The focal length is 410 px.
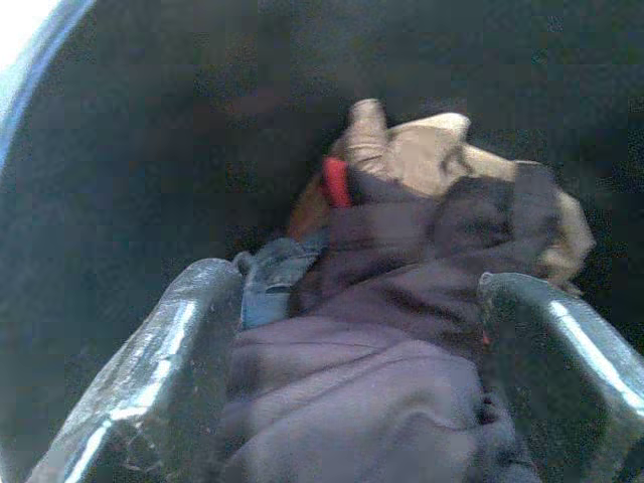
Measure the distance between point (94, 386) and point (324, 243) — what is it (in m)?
0.256

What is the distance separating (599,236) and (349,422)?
0.782ft

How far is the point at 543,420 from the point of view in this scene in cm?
7.5

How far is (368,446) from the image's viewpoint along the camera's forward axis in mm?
113

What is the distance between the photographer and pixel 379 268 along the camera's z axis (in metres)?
0.264

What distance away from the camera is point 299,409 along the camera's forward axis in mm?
117

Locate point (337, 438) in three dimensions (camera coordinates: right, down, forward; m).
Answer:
(0.003, 0.054, 0.113)

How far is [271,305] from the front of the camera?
0.297 metres

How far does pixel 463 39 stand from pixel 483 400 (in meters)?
0.200

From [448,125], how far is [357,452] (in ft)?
0.795

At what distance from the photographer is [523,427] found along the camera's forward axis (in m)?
0.081

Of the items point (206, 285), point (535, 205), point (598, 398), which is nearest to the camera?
point (598, 398)

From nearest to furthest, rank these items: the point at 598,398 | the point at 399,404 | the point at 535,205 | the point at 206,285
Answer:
the point at 598,398 → the point at 206,285 → the point at 399,404 → the point at 535,205

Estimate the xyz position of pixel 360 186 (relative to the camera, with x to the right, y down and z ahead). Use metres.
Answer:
(0.025, -0.039, 0.286)

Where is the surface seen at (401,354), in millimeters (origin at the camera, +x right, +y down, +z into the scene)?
(25, 36, 133)

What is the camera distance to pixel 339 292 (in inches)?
10.38

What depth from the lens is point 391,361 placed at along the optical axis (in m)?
0.130

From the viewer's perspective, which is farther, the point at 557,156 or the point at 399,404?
the point at 557,156

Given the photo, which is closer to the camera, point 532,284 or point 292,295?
point 532,284

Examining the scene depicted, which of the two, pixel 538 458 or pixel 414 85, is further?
pixel 414 85

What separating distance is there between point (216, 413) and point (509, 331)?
6.3 centimetres

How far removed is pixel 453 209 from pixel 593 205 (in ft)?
0.309

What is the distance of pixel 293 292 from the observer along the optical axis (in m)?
0.291
